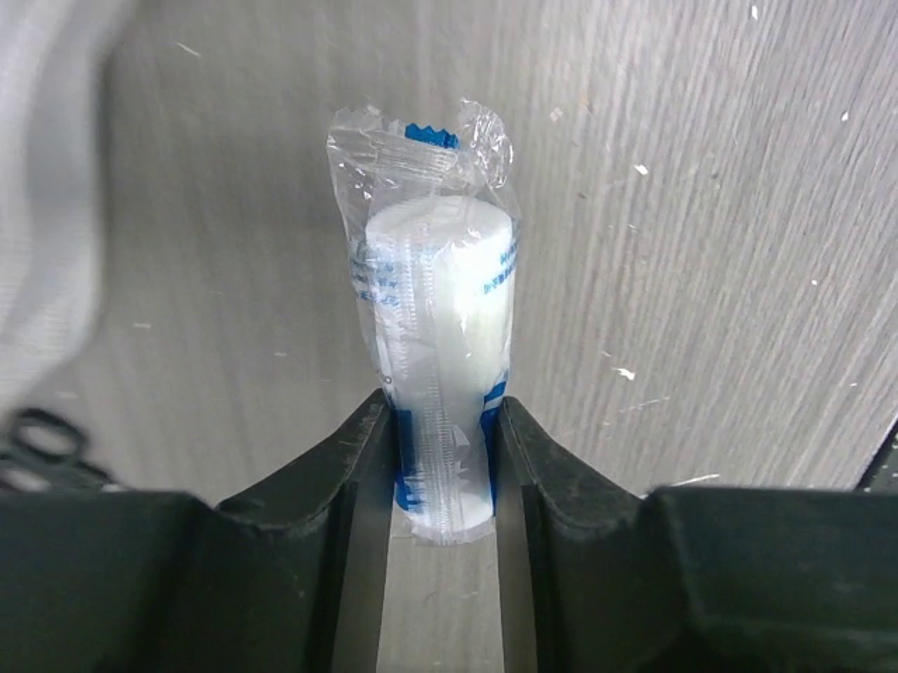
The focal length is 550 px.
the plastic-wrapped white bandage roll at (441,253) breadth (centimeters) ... 3
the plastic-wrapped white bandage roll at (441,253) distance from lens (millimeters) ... 104
